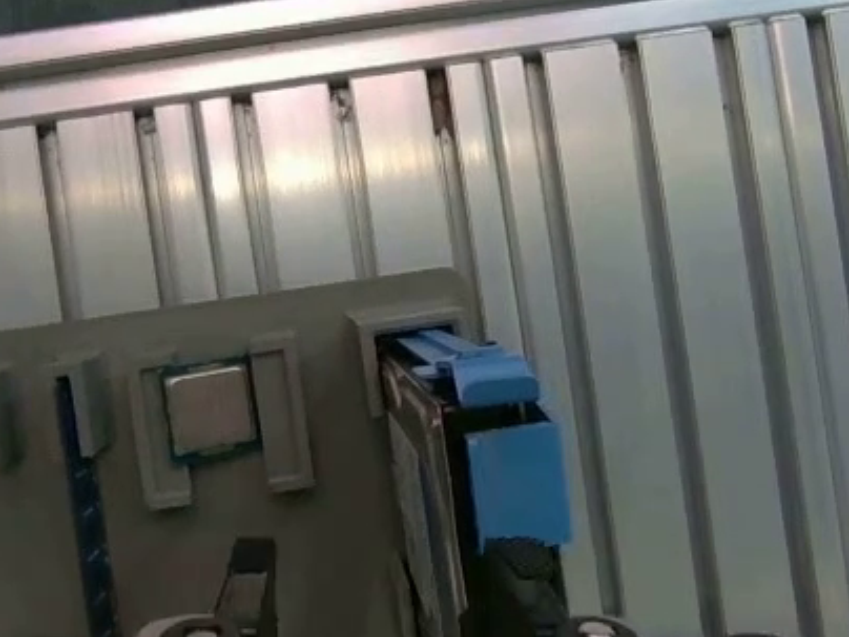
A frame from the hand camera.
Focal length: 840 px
Question: Would you say the chip @ (213, 408) is wider than 2 cm? Answer yes or no.
Answer: yes

Question: Does the chip @ (213, 408) or the disk @ (503, 474) sit farther from the camera?
Answer: That would be the chip.

